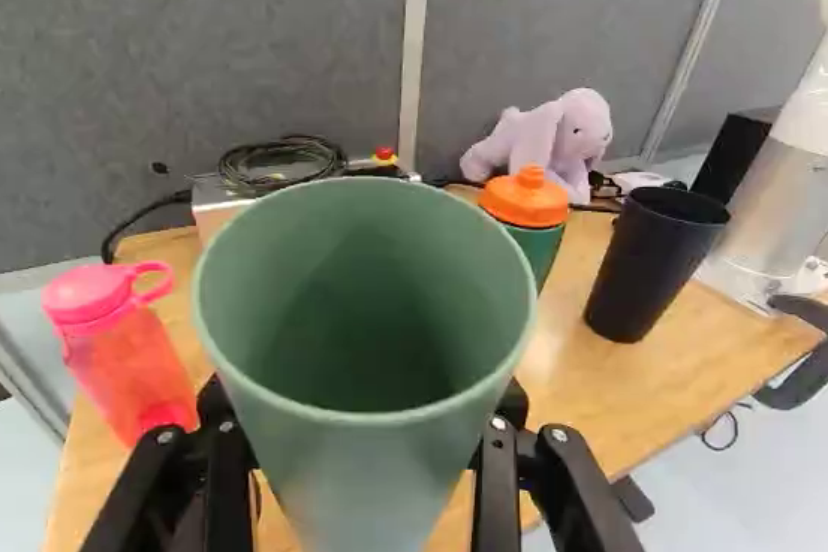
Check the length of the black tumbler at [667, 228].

18.7 centimetres

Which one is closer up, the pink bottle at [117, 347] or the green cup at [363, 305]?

The green cup

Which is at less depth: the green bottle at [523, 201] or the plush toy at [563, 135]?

The green bottle

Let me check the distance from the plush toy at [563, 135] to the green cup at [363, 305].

67.1 centimetres

